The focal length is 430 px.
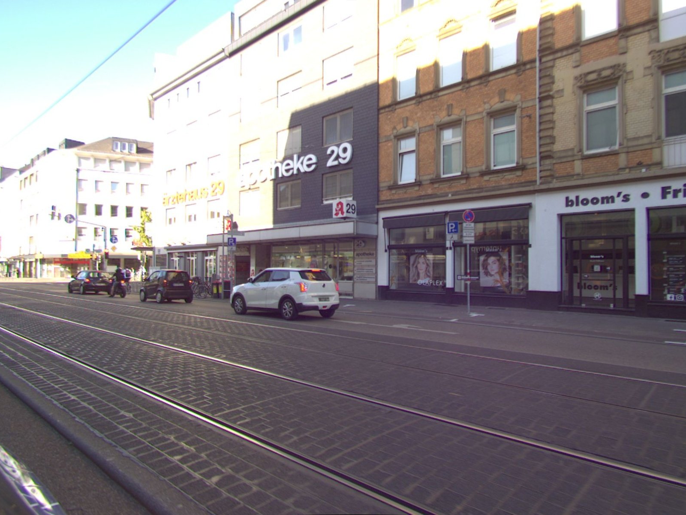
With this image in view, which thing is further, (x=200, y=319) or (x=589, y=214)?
(x=589, y=214)

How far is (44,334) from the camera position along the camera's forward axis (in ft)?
31.2

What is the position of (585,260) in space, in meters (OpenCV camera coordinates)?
(10.29, 0.13, 17.93)

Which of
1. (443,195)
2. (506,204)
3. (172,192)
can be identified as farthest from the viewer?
(172,192)

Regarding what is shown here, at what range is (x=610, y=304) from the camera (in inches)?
642

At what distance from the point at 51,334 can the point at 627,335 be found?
43.7 ft

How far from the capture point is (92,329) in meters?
10.2

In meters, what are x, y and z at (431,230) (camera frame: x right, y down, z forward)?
(4.01, -1.19, 19.20)

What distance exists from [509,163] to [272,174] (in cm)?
1421

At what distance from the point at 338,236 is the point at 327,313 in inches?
273

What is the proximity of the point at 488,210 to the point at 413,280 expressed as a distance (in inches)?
190

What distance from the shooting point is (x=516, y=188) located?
15835 mm

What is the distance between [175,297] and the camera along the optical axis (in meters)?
19.5

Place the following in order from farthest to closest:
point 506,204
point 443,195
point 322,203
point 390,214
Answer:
point 322,203
point 390,214
point 443,195
point 506,204

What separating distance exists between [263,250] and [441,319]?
53.4 feet

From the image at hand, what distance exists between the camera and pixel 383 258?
20156 mm

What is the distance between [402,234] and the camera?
20678mm

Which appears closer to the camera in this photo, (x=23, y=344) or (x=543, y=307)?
(x=23, y=344)

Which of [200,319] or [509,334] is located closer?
[509,334]

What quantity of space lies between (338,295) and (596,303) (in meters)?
10.8

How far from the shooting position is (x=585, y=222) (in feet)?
50.2

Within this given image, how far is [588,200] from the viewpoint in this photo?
1400 centimetres

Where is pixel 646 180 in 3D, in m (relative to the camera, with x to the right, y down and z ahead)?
(9.34, -2.31, 12.93)
